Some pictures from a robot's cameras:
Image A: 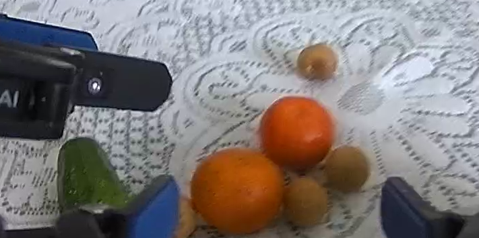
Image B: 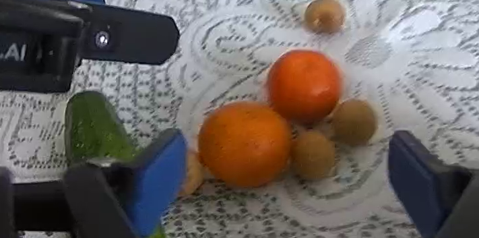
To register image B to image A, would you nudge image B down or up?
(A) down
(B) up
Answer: A
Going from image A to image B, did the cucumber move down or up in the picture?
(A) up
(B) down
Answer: A
